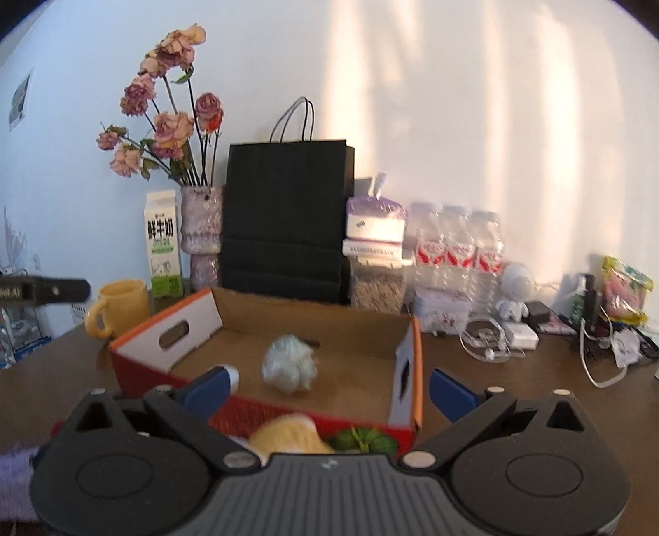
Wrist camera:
Q: Does the crumpled white wad located at (288, 367) fail to be farther from the camera than the food jar located at (377, 285)?
A: yes
Q: If a horizontal line sweeps up the photo from its bottom edge, which would it touch first, the food jar located at (377, 285) or the crumpled white wad located at (288, 367)?
A: the crumpled white wad
Q: If I tell someone to run a cable straight from the camera to one object, which needs more cable, the food jar located at (377, 285) or the crumpled white wad located at (288, 367)?
A: the food jar
